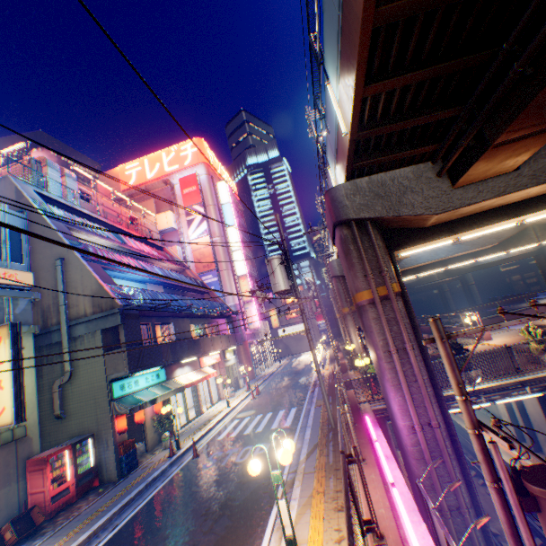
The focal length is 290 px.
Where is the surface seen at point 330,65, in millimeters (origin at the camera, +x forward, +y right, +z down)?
(8039, 1618, -5813)

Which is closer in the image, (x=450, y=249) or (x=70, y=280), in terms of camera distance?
(x=70, y=280)

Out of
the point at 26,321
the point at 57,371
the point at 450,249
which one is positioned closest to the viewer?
the point at 26,321

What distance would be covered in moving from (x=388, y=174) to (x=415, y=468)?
10346 mm

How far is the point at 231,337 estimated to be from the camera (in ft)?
89.4

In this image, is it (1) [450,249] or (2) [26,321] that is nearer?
(2) [26,321]

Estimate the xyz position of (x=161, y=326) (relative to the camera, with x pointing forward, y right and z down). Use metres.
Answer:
(19.66, -7.68, 3.67)

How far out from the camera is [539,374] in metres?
12.6

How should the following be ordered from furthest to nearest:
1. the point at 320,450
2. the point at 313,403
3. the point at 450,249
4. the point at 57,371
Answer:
the point at 450,249 → the point at 313,403 → the point at 57,371 → the point at 320,450

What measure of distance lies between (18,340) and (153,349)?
6.00m

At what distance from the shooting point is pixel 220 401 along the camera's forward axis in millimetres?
24489

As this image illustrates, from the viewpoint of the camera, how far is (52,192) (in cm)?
1936

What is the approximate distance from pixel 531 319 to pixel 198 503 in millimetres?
10396

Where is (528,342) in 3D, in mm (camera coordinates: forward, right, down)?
(13326, 11734, 3202)

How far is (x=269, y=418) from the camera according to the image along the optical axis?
55.1 ft

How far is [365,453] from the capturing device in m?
7.16

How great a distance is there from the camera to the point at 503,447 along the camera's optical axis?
61.4ft

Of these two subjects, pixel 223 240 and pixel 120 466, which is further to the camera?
pixel 223 240

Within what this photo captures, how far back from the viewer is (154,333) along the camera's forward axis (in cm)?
1789

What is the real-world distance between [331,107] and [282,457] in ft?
32.8

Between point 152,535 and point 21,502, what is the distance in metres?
6.08

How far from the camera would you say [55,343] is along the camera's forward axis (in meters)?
14.0

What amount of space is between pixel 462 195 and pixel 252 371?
29006 millimetres
